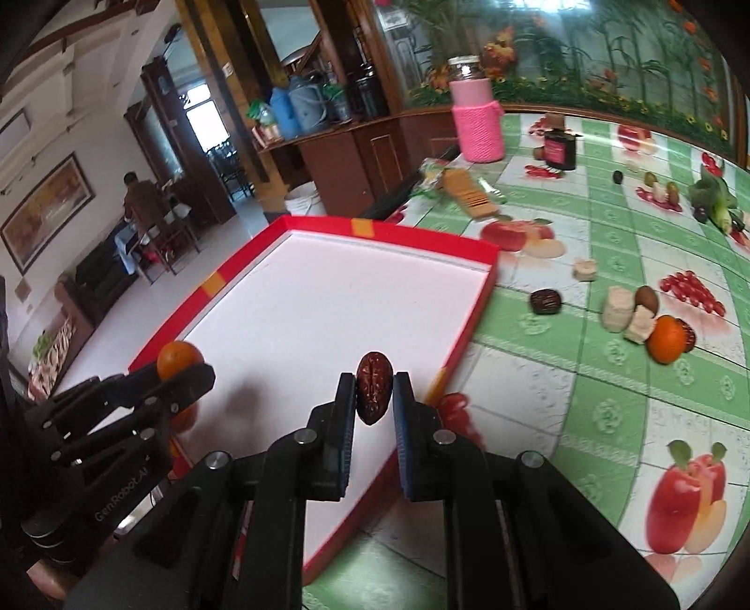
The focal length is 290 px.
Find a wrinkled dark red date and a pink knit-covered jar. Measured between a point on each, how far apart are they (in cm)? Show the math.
Wrinkled dark red date: at (373, 399), depth ≈ 10.7 cm
Pink knit-covered jar: at (477, 126), depth ≈ 36.1 cm
Gap across the image ≈ 35.8 cm
Depth gap = 36.1 - 10.7 = 25.4 cm
Straight-line distance = √(gap across the image² + depth gap²) = √(35.8² + 25.4²) = 43.9 cm
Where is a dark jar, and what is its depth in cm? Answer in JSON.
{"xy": [560, 150], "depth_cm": 31.6}
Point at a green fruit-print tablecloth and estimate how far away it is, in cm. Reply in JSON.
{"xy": [585, 399], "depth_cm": 13.1}
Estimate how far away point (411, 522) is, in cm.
11.9
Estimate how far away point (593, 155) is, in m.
0.35
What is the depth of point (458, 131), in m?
0.39
